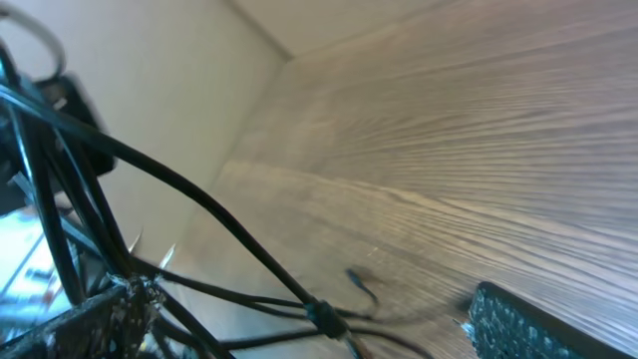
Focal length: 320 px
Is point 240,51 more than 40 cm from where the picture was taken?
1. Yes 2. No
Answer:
1. Yes
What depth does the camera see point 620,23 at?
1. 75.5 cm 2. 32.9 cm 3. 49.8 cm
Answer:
2. 32.9 cm
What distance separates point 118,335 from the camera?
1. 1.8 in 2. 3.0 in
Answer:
2. 3.0 in
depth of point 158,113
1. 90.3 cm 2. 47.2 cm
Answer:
1. 90.3 cm
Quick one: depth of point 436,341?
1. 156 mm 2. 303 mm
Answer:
2. 303 mm
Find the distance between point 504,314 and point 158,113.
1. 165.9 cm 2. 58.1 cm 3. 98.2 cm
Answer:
3. 98.2 cm
